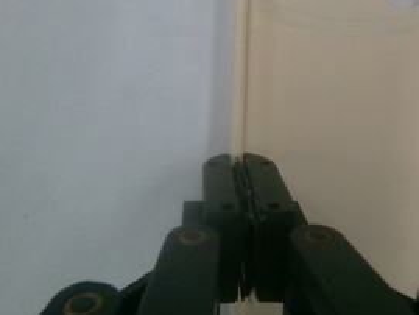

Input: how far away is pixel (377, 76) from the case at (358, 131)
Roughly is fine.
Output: Around 21 millimetres
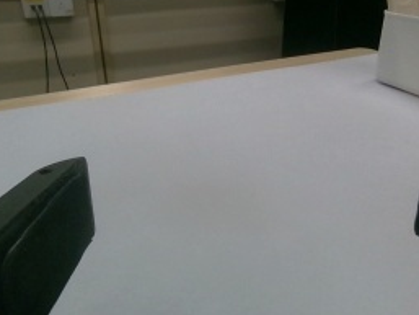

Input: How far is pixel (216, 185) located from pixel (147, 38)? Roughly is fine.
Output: Around 1402 millimetres
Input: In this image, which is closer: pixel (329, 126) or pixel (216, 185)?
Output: Pixel (216, 185)
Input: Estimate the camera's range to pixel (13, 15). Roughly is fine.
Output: Around 1250 millimetres
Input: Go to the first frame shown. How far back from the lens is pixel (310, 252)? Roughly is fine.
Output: Around 64 millimetres
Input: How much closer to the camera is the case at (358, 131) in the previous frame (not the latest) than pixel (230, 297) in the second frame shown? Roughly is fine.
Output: 86 millimetres
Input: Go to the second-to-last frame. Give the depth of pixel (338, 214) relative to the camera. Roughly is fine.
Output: Around 102 millimetres
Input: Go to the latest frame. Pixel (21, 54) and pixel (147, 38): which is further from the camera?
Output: Pixel (147, 38)
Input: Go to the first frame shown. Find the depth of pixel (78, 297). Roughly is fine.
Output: Around 58 millimetres
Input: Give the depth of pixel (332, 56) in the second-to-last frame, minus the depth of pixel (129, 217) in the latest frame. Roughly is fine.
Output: -133 millimetres
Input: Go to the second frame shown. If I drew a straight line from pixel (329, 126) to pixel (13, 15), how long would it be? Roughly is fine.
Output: Around 1290 millimetres
